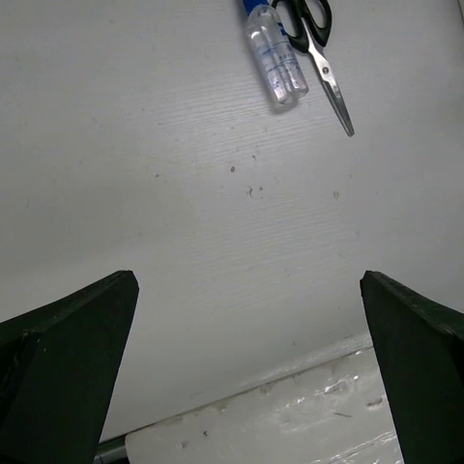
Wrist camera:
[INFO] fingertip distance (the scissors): 327 millimetres
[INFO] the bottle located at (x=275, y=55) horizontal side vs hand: right
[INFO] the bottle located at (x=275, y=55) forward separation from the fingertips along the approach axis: 272 millimetres
